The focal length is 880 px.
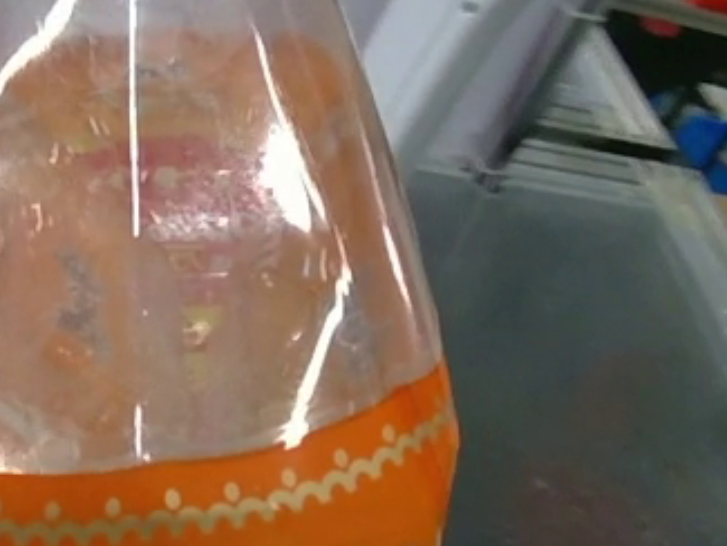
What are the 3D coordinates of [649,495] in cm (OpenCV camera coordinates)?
(21.9, 17.3, 69.3)

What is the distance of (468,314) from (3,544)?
714 millimetres

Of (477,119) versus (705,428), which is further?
(477,119)

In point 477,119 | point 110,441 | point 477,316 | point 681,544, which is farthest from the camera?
point 477,119

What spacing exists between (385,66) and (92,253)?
43.0cm

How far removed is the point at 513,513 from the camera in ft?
2.072

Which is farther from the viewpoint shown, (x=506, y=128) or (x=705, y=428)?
(x=506, y=128)

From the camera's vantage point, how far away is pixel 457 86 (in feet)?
1.624

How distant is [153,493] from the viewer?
0.063 meters

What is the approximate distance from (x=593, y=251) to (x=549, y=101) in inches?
5.91

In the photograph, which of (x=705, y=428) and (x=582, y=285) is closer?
(x=705, y=428)

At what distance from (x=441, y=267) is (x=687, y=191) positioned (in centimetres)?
38.3

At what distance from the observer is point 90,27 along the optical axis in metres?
0.079

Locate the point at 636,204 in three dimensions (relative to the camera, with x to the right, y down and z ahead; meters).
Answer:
(0.284, -0.069, 0.985)

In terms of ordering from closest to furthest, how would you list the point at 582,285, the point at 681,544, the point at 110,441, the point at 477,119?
the point at 110,441 → the point at 681,544 → the point at 582,285 → the point at 477,119

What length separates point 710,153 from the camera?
2.173 metres

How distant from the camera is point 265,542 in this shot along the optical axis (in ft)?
0.210

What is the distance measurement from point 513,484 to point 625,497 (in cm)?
9.5

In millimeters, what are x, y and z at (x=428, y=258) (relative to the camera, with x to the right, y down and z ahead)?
(55, -11, 798)

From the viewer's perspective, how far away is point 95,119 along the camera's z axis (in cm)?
7.5

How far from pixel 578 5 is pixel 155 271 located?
32.54 inches

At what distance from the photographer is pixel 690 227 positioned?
0.987m

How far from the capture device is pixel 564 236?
898 mm
